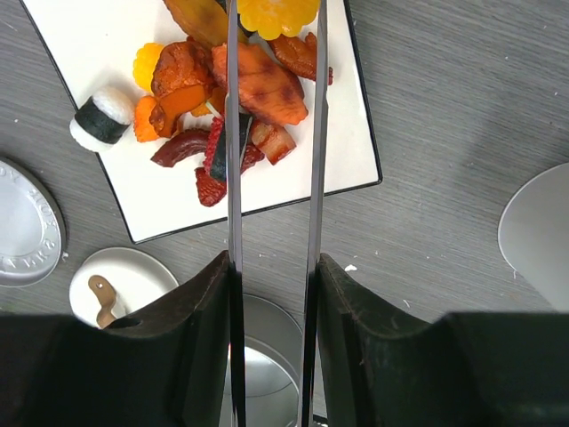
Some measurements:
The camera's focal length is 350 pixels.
What's the camera depth reading for the spot at pixel (28,213) in centimetres? Just the number.
=> 32.7
Work out how far the spot at pixel (418,45) is from the camera's viewpoint. In centimetres, please. Just the number.
=> 24.5
Can you measure the spot at pixel (179,198) to the spot at pixel (428,227) in centimetres? Just the number.
=> 21.2
When you look at this photo, can you tell me which of the two, the spot at pixel (357,35) or the spot at pixel (179,198), is positioned farther away from the camera that took it?
=> spot at pixel (179,198)
which of the spot at pixel (428,227) and the spot at pixel (325,315) does the camera see from farther away
=> spot at pixel (428,227)
